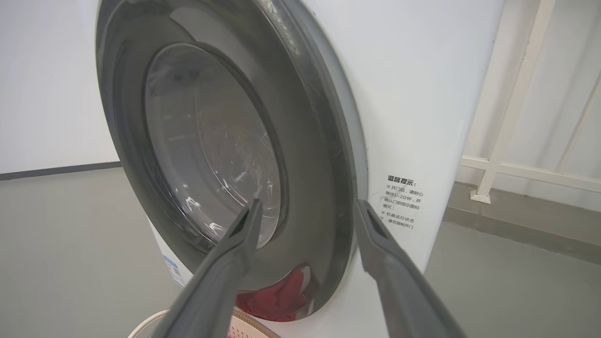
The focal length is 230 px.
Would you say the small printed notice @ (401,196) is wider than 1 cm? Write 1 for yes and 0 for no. 1
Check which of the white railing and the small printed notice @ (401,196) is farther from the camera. The white railing
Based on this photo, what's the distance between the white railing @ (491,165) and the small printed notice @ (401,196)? 77.0 cm
